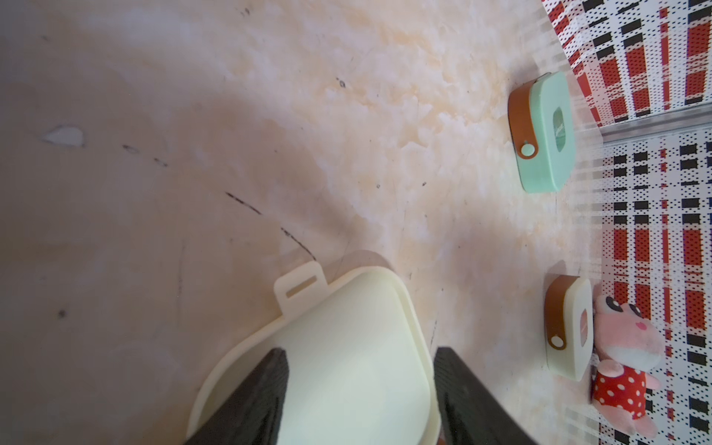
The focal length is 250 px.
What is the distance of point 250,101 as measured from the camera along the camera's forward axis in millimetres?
96

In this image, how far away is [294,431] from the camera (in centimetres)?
10.3

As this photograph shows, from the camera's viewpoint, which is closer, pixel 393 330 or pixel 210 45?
pixel 210 45

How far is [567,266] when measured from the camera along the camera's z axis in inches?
14.63

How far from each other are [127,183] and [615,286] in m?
0.838

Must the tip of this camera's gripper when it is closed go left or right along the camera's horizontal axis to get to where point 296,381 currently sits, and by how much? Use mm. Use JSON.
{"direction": "left", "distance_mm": 26}

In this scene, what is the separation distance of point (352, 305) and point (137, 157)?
98mm

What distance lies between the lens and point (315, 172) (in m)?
0.113

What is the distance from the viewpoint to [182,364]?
8.1 cm

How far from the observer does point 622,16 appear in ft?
1.273

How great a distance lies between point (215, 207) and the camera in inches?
3.46

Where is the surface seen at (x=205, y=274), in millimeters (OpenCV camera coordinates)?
(-53, 18, 86)

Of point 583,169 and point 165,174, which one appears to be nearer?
point 165,174

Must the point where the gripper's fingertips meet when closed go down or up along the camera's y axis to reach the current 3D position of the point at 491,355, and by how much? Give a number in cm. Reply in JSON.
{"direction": "down", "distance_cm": 5.9}

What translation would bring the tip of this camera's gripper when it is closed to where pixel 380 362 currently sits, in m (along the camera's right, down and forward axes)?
(0.011, 0.020, 0.037)

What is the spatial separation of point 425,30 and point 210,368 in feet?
0.673

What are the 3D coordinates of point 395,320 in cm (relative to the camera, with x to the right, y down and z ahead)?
(2.0, 5.3, 14.0)

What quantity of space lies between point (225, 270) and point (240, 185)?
0.096 ft

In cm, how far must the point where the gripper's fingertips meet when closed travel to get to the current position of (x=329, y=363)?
2.5

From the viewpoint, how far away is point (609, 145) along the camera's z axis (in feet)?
2.030

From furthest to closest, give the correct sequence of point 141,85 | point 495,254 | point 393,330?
point 495,254 > point 393,330 > point 141,85

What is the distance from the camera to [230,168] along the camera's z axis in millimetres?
91

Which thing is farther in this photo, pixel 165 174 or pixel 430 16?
pixel 430 16

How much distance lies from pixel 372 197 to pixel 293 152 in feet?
0.155

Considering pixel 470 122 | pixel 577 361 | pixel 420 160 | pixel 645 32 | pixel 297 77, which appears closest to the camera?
pixel 297 77

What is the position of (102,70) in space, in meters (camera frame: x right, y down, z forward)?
(-0.073, -0.040, 0.071)

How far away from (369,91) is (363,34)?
2.7cm
